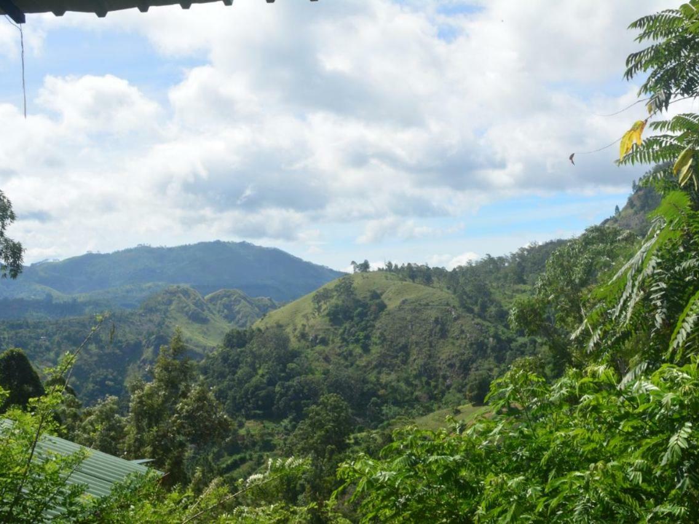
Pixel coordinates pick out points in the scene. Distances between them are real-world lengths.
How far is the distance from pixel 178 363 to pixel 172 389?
1.22 m

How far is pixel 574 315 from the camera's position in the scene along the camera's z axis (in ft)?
73.2

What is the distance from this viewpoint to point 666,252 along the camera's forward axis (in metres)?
4.75

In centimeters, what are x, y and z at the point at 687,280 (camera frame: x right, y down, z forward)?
(288, 16, 467)

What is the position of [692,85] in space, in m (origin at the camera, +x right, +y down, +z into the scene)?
(3.45, -1.78, 5.50)

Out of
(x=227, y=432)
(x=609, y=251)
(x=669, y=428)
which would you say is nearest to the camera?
(x=669, y=428)

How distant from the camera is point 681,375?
3.19 m

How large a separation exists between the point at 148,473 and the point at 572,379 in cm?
377

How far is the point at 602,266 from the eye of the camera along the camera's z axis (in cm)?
2153

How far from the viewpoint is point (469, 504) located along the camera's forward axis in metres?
3.96

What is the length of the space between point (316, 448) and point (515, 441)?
4701cm

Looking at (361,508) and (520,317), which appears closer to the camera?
(361,508)

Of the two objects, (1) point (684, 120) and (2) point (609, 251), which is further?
(2) point (609, 251)

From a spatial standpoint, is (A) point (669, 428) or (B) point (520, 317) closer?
(A) point (669, 428)

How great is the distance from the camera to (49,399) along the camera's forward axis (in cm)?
443

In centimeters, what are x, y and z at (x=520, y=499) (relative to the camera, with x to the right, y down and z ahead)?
(106, 147, 342)

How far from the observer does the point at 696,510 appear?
311 cm

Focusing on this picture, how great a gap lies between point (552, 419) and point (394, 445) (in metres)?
1.27

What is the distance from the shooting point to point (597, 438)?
11.6 feet

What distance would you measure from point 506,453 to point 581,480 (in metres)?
1.13

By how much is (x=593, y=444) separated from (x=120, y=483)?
3780 mm

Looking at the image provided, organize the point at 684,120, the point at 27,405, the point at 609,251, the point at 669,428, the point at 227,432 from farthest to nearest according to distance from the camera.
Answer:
1. the point at 227,432
2. the point at 609,251
3. the point at 684,120
4. the point at 27,405
5. the point at 669,428

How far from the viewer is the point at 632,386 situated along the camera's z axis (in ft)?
11.7
